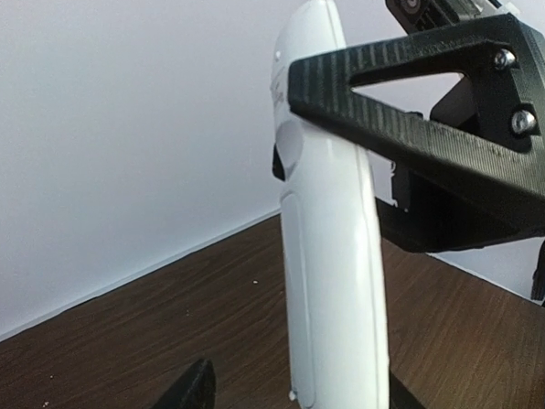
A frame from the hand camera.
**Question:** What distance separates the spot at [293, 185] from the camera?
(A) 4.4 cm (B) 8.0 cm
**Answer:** B

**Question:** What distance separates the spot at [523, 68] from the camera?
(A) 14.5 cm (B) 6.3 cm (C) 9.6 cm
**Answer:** B

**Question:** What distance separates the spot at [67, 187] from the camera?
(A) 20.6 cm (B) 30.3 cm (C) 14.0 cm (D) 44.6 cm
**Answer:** D

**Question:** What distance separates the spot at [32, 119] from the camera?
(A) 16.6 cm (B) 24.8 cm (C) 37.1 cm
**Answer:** C

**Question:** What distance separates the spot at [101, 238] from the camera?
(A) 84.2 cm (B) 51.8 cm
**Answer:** B

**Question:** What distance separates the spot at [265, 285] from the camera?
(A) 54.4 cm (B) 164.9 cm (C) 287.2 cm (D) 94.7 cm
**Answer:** A

